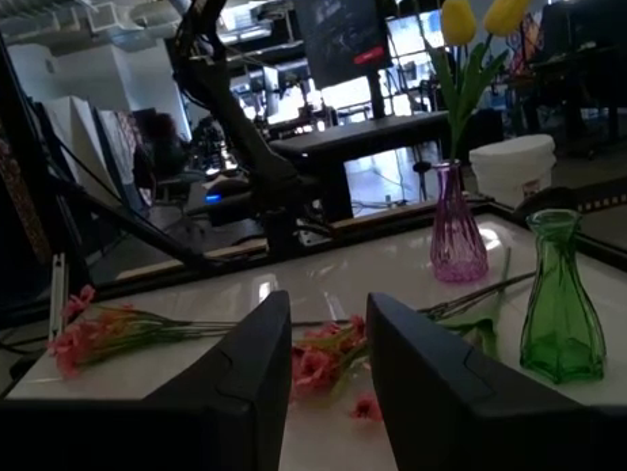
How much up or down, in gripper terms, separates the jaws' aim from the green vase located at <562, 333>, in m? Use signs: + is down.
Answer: 0.135
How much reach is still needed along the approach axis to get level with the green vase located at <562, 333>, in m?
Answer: 0.198
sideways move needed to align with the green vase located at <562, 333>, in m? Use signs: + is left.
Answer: -0.203
